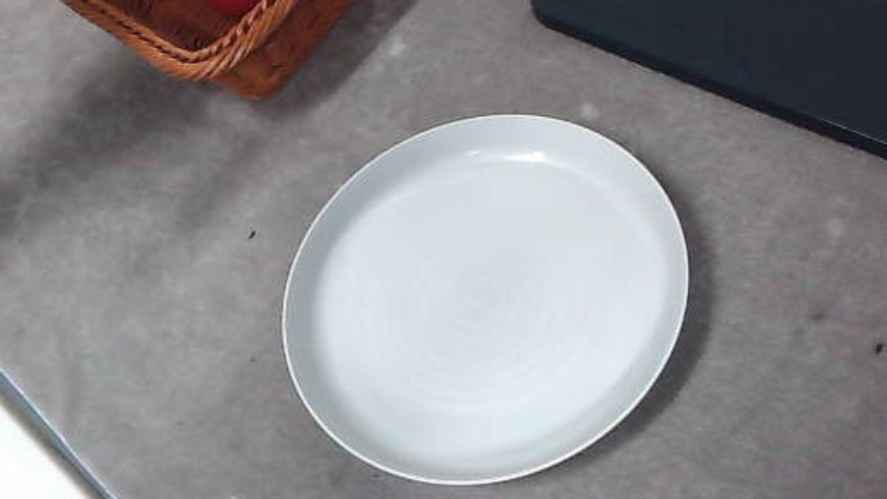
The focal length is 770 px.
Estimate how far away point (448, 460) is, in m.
0.34
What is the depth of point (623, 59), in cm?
39.1
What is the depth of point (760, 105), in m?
0.35
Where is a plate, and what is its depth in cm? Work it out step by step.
Pixel: (484, 297)
Endpoints: (283, 300), (687, 300)
Span in pixels = 687 - 283 = 404 px
Physical span: about 18.5 cm
Distance from the camera = focal length * physical span / span in pixels = 770 * 18.5 / 404 = 35.3 cm
